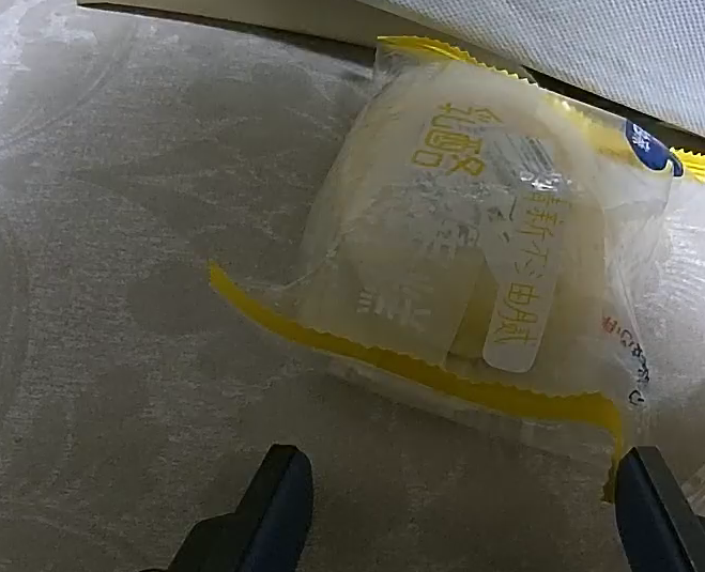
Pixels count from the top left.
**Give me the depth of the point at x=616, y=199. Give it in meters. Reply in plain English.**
The estimated depth of the point at x=616, y=199 from the camera is 0.147 meters.

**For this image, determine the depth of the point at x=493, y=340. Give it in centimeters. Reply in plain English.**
The estimated depth of the point at x=493, y=340 from the camera is 12.2 centimeters.

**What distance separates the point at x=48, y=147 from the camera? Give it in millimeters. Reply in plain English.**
The point at x=48, y=147 lies at roughly 169 millimeters from the camera.

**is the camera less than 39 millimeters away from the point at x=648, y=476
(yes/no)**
no

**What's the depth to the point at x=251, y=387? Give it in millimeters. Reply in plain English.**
The z-distance from the camera to the point at x=251, y=387 is 141 millimeters.

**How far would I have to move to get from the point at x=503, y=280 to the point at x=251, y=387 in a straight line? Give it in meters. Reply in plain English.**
Measured point to point, the point at x=503, y=280 and the point at x=251, y=387 are 0.058 meters apart.

